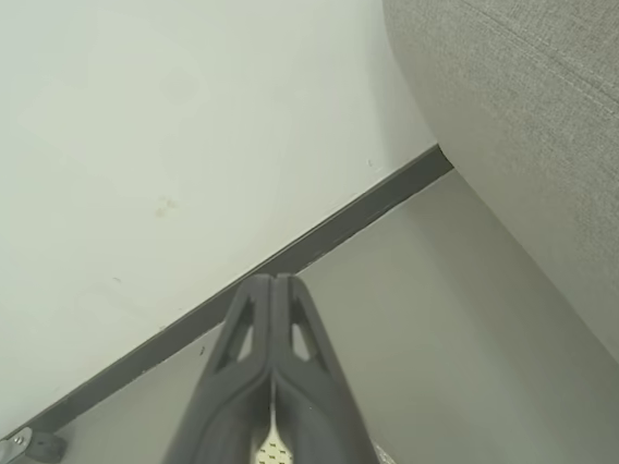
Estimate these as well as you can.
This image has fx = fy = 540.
Question: does the spot at column 618, row 135 sit closer to the lens than the spot at column 348, row 235 does
(yes/no)
Answer: yes

Question: What distance separates the spot at column 495, row 195 from the camera, in cm? Answer in a sentence.
Answer: The z-distance from the camera to the spot at column 495, row 195 is 42.3 centimeters.

Question: Compared with the spot at column 254, row 111, is the spot at column 11, row 48 closer to the camera? (yes/no)
Answer: yes

Question: Is the spot at column 62, row 38 or is the spot at column 180, row 373 the farther one from the camera? Answer in a sentence.
Answer: Seen from the camera, of the spot at column 62, row 38 and the spot at column 180, row 373 the further one is the spot at column 180, row 373.

Question: Measure the straight-line distance from the spot at column 618, row 135 to the spot at column 495, row 195. In cm, please. Answer in a sentence.
Answer: Going straight from the spot at column 618, row 135 to the spot at column 495, row 195 covers 20.2 centimeters.

Question: How far do you reckon the spot at column 180, row 373 is from the spot at column 254, row 111, in cm? Answer in a sentence.
Answer: The distance of the spot at column 180, row 373 from the spot at column 254, row 111 is about 41.2 centimeters.

